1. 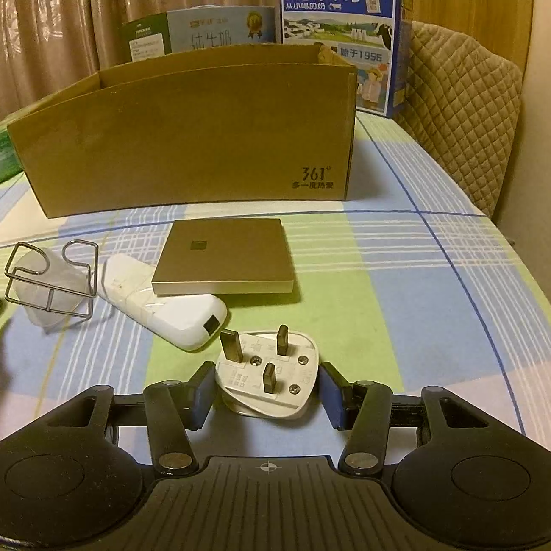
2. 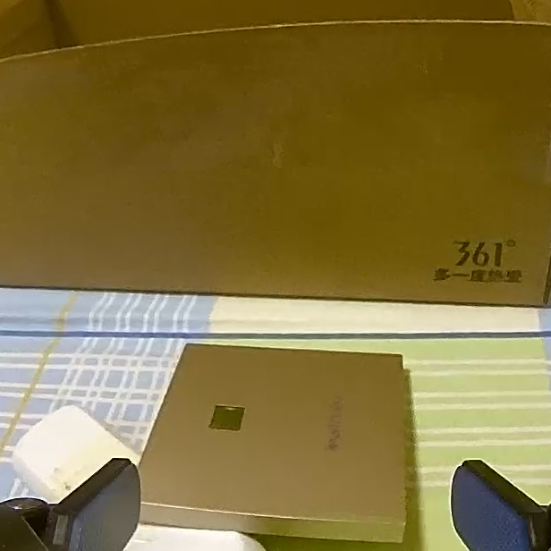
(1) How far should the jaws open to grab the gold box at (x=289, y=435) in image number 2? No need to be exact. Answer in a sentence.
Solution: The span of the gold box at (x=289, y=435) in image number 2 from edge to edge is 90 mm.
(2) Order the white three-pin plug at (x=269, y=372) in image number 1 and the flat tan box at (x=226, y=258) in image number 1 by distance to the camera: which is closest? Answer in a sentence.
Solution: Of the white three-pin plug at (x=269, y=372) in image number 1 and the flat tan box at (x=226, y=258) in image number 1, the one in front from the camera's view is the white three-pin plug.
